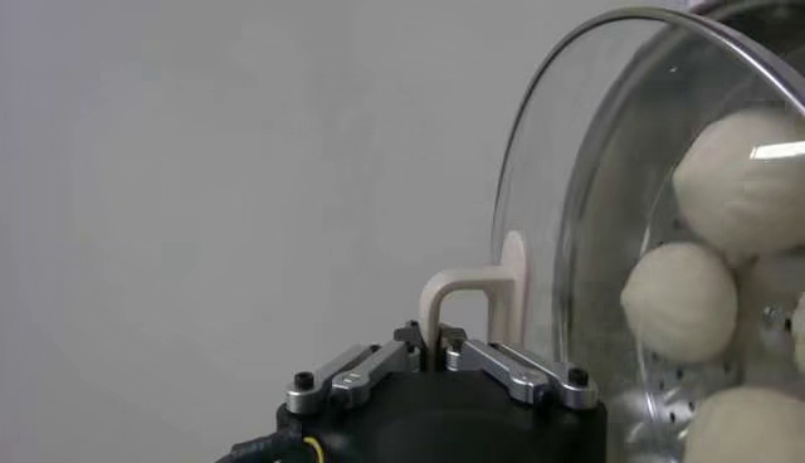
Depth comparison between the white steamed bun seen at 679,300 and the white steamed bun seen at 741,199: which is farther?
the white steamed bun seen at 679,300
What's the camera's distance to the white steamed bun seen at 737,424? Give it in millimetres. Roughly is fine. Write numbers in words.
one hundred ninety-eight millimetres
